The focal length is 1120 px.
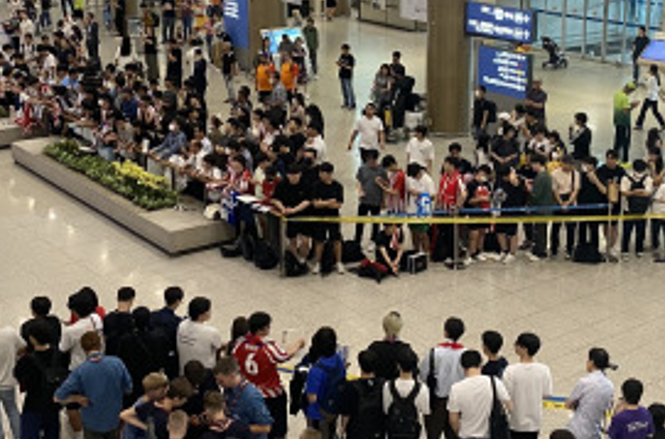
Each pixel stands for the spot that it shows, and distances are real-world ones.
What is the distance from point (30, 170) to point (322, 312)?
8.21m

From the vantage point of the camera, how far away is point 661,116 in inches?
834

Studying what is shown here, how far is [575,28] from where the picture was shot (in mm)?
30499

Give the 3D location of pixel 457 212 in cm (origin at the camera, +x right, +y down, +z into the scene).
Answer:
(157, -9, 1396)

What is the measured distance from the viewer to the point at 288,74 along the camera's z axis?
21.8 m

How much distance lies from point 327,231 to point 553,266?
9.48 ft

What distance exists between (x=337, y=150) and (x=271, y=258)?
6.18 meters

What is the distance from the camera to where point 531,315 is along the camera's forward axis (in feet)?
40.0

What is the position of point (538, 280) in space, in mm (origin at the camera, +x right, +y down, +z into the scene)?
(2482, 738, 13353)

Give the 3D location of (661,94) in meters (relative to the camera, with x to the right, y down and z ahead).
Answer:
(6.73, -2.56, 22.58)

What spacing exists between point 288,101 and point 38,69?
5.85 meters

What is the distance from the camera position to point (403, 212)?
14097 millimetres

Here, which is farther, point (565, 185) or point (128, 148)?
point (128, 148)

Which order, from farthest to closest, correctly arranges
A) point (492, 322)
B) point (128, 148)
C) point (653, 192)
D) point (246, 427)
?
point (128, 148)
point (653, 192)
point (492, 322)
point (246, 427)

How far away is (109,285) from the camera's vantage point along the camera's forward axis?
13.4 meters

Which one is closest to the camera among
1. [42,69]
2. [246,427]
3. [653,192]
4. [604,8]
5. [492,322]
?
[246,427]

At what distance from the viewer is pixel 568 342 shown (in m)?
11.4

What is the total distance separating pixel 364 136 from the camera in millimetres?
17211

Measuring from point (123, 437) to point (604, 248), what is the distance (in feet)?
26.3

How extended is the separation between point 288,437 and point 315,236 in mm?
4348

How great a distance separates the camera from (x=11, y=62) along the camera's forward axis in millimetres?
23264

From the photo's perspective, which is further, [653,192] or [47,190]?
[47,190]

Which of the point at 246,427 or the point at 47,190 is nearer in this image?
the point at 246,427
